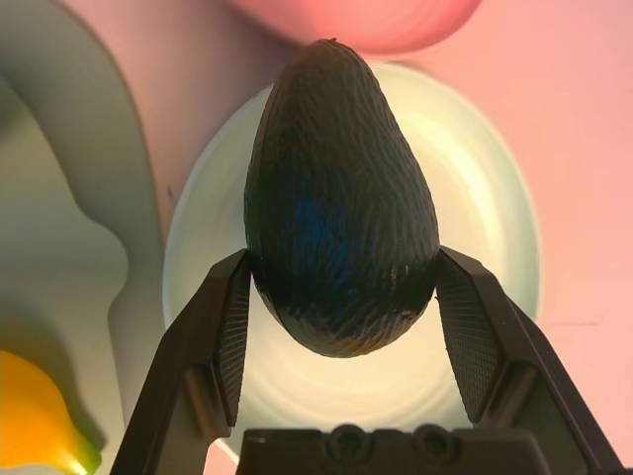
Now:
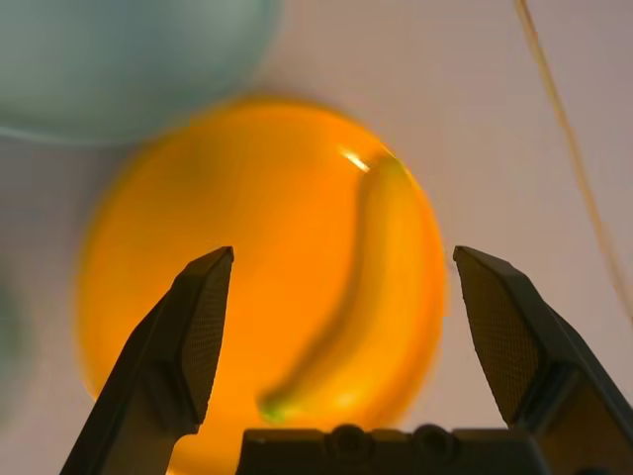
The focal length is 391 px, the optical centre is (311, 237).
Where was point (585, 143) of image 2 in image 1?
out of view
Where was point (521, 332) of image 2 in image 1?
on the gripper
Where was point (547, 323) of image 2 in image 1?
on the gripper
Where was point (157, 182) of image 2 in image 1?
out of view
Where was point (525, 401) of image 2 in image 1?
on the gripper
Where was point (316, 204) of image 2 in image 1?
out of view
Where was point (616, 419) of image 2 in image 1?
on the gripper
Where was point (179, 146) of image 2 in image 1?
out of view
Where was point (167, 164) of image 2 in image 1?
out of view
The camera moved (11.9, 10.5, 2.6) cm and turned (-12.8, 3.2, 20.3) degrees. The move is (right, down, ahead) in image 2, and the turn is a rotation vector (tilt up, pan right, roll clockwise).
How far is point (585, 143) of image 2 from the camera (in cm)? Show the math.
Match in image 1: out of view, so can't triangulate
Depth ≈ 33.8 cm
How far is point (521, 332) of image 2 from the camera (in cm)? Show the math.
Match in image 1: it moves with the camera, so can't triangulate
Depth ≈ 8.6 cm
